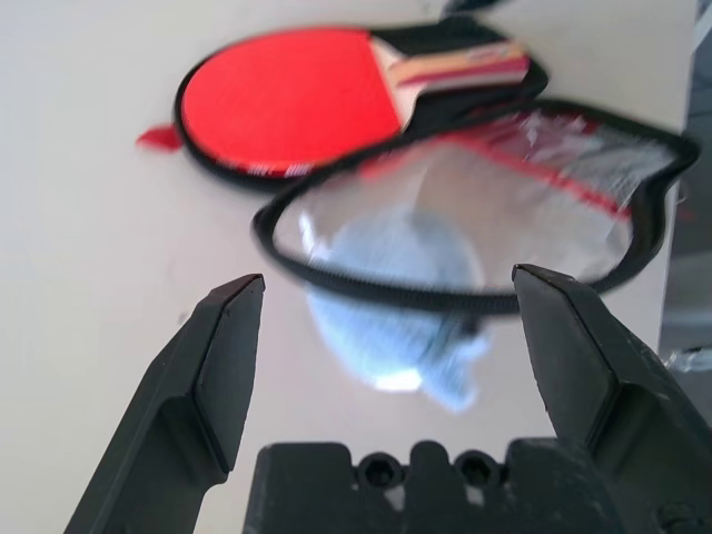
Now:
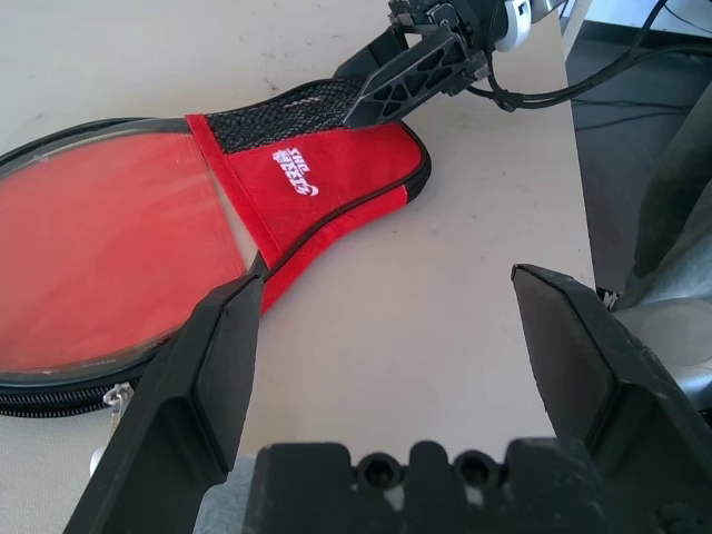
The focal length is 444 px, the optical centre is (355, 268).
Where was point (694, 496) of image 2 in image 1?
on the gripper
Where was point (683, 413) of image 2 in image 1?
on the gripper
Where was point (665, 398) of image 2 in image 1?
on the gripper
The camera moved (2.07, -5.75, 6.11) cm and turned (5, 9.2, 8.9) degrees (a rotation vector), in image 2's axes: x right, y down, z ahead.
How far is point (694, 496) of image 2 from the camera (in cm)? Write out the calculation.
Same point in image 1: it moves with the camera, so can't triangulate
Estimated depth ≈ 6.4 cm
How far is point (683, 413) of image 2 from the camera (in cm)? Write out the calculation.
Same point in image 1: it moves with the camera, so can't triangulate
Estimated depth ≈ 6.9 cm
